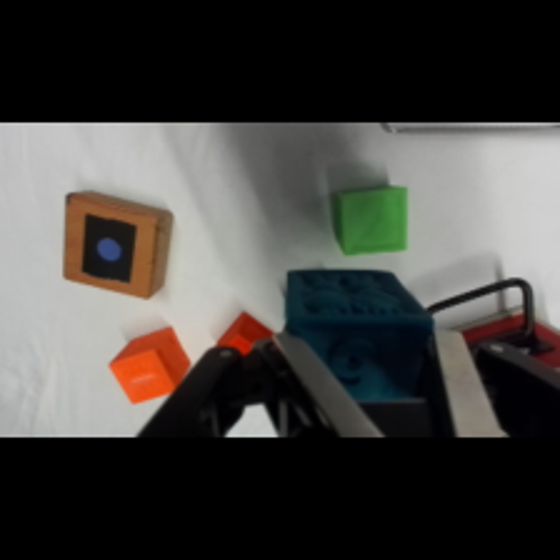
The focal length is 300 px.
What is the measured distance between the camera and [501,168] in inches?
11.52

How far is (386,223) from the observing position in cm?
26.6

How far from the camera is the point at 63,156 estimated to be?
0.30 meters

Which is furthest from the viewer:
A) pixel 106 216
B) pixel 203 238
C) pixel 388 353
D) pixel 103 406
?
pixel 103 406

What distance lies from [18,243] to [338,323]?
0.38 meters

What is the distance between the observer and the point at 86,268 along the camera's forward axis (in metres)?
0.30

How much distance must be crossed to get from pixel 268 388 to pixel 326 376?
2.7 cm

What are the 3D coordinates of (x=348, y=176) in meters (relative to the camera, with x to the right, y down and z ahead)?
(0.067, -0.107, 0.300)

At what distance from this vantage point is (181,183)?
307 mm

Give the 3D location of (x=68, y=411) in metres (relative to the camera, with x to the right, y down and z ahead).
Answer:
(-0.281, 0.169, 0.399)

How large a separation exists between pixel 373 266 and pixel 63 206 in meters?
0.34

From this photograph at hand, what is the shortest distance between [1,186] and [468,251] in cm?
49.2

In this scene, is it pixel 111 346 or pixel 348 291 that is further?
pixel 111 346

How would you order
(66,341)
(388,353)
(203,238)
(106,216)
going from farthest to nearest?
(66,341) > (203,238) > (106,216) > (388,353)

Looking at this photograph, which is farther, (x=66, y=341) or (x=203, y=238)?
(x=66, y=341)

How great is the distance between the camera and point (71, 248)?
0.961 feet

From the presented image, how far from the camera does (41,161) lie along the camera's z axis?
304 millimetres

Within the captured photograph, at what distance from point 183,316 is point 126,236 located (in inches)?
4.40

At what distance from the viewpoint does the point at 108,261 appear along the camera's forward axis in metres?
0.29

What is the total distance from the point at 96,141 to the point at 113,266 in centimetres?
12.5

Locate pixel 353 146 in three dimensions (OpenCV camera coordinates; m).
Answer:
(0.070, -0.133, 0.291)

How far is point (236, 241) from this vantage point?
324 mm

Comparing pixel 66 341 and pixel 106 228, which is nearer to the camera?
pixel 106 228
